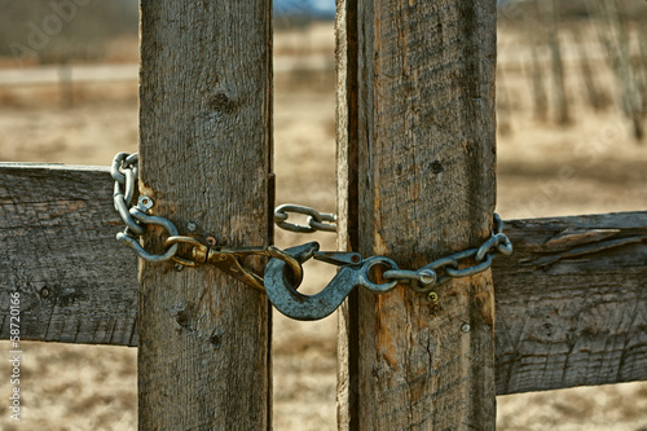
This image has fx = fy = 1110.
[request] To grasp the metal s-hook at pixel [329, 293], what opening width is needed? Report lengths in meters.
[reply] 0.057
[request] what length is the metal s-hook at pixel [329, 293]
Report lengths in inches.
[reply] 4.0
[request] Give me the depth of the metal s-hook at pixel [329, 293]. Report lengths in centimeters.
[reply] 84.8
